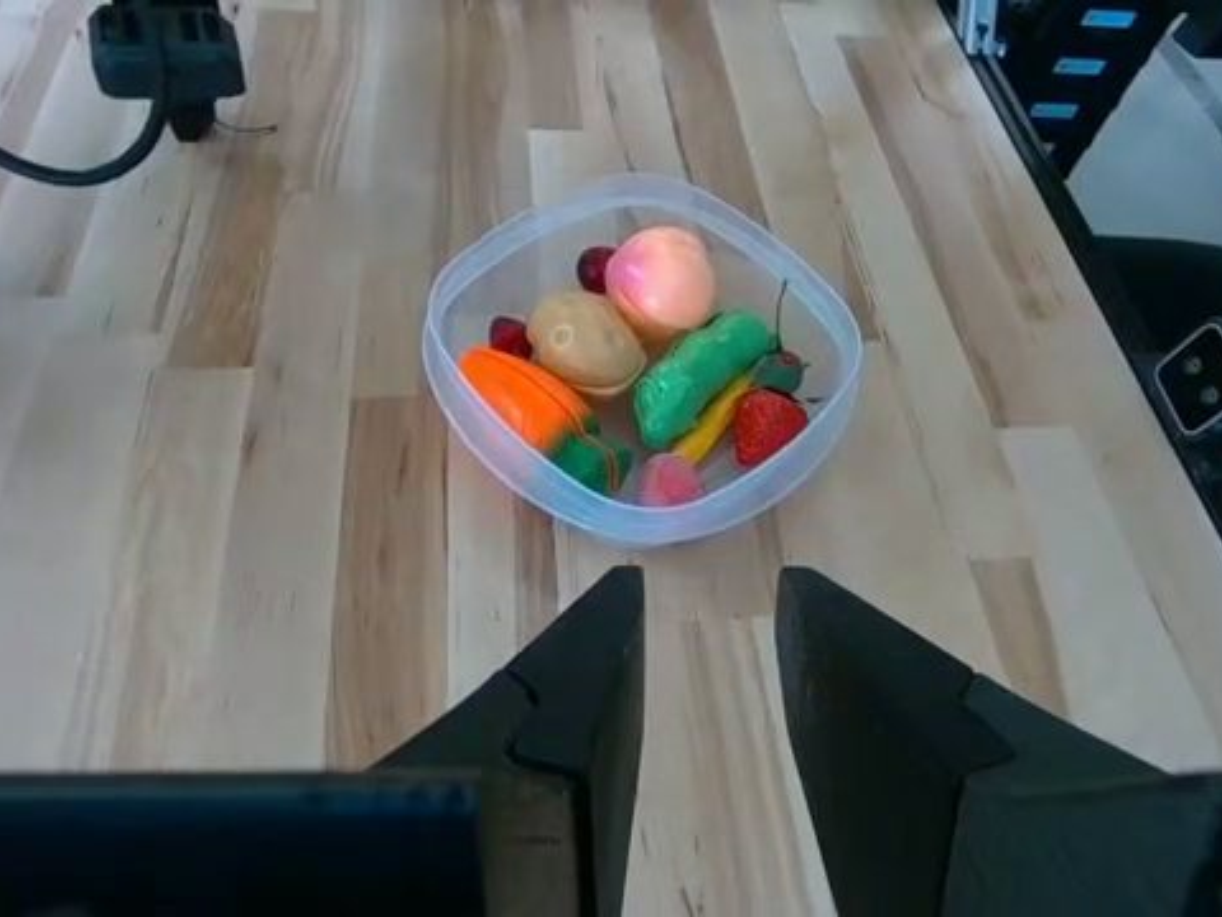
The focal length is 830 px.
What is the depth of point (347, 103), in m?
0.489
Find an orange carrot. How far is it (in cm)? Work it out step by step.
Position in the image: (518, 403)
Endpoints: (465, 352), (575, 435)
Apparent size = √((575 - 465)² + (435 - 352)²) = 138 px
Real size ≈ 6.0 cm
Depth = focal length × real size / apparent size = 830 × 6.0 / 138 = 36.1 cm
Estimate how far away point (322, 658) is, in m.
0.313
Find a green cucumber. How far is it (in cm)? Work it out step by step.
Position in the image: (696, 378)
Endpoints: (672, 348), (717, 397)
Apparent size = √((717 - 672)² + (397 - 348)²) = 67 px
Real size ≈ 2.9 cm
Depth = focal length × real size / apparent size = 830 × 2.9 / 67 = 35.9 cm
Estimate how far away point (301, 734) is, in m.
0.298
